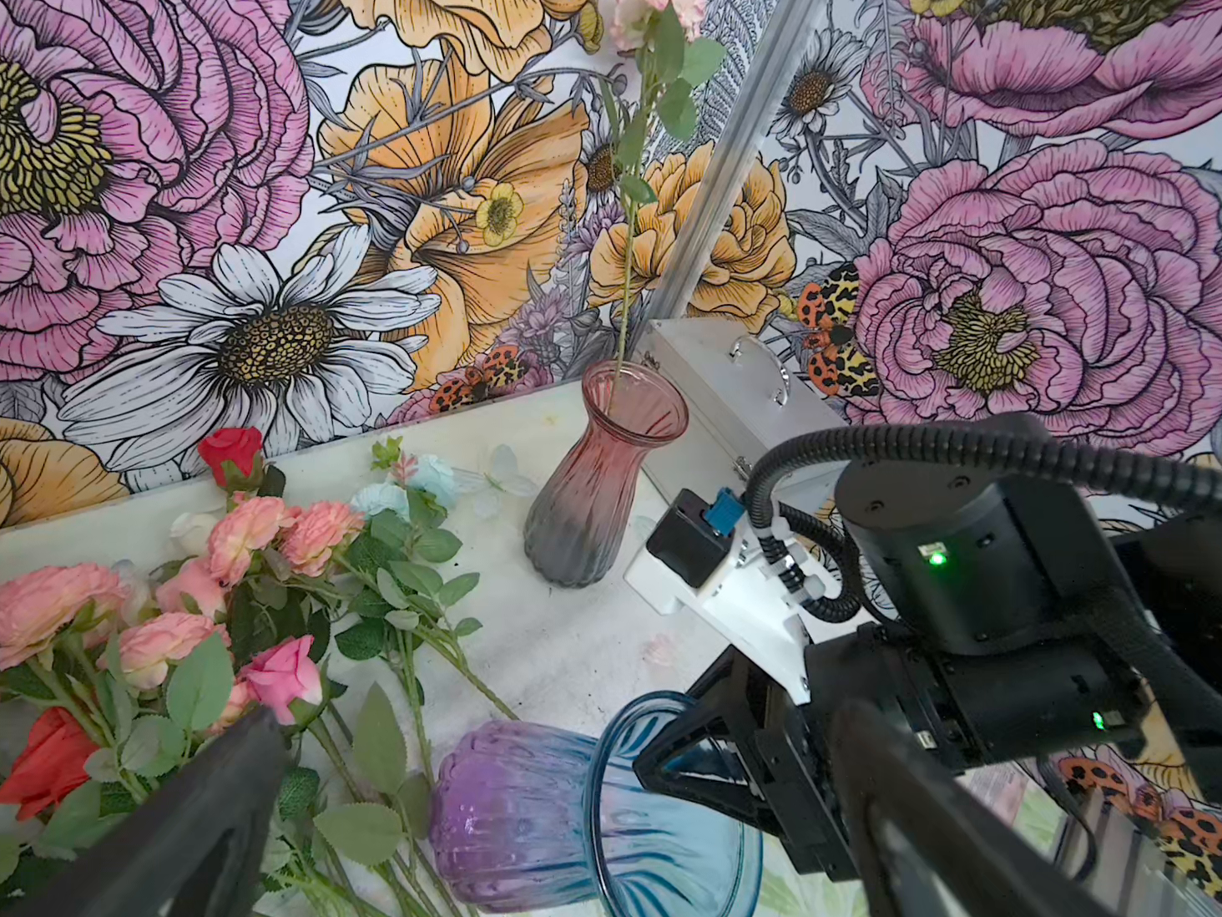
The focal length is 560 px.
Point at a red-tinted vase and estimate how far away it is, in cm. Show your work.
Position in the image: (578, 512)
Edges: (560, 586), (648, 368)
Size in the image = √((648 - 560)² + (586 - 368)²) = 235 px
Physical size ≈ 22.8 cm
Depth = focal length · physical size / size in the image = 560 · 22.8 / 235 = 54.3 cm
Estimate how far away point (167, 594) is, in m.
0.432
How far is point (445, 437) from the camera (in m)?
0.711
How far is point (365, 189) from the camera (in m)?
0.500
